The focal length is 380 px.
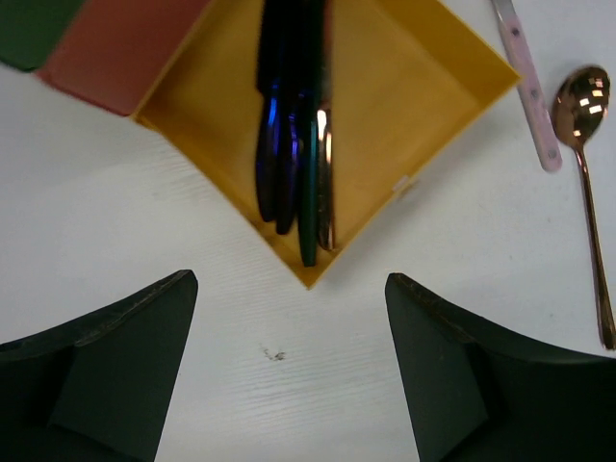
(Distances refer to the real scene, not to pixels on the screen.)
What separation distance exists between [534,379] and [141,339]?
92 mm

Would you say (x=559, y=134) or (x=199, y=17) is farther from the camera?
(x=559, y=134)

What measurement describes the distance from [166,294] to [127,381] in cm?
3.1

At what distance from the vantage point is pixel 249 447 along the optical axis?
0.310 meters

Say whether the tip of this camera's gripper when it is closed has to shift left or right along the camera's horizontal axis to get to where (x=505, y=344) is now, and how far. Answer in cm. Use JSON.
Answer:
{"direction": "right", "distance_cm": 4.7}

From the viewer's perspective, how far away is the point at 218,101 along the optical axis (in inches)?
11.60

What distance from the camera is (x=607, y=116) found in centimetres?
27.6

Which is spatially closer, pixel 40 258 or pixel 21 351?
pixel 21 351

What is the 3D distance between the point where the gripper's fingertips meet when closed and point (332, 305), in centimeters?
15.7

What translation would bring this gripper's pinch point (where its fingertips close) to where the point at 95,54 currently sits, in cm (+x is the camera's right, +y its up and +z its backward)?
(-8.9, 10.0, -1.9)

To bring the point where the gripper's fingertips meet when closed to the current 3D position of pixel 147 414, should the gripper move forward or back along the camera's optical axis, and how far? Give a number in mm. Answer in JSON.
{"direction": "back", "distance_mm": 43}

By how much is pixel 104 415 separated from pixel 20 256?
31.0 centimetres

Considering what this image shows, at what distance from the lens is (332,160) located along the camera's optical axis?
0.292 metres

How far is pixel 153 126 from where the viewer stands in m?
0.241

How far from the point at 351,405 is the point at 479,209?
0.185 meters

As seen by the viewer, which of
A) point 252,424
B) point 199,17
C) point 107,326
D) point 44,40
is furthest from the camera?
point 252,424

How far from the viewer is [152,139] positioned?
0.305 meters

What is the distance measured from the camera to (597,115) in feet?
0.847

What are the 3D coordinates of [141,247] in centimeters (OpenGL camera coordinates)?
(-13.4, -0.9, -31.0)

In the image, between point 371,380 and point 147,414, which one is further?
point 371,380

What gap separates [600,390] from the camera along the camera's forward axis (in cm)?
4.6

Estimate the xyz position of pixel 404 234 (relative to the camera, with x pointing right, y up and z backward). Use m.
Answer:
(0.078, 0.002, -0.292)

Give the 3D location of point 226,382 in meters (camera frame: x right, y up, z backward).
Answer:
(-0.064, -0.120, -0.309)

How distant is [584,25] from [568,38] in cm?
1.4

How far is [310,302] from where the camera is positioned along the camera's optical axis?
30.1 cm

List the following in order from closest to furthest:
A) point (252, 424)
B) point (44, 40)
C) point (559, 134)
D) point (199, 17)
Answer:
1. point (44, 40)
2. point (199, 17)
3. point (559, 134)
4. point (252, 424)

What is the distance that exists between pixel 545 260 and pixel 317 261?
0.572 feet
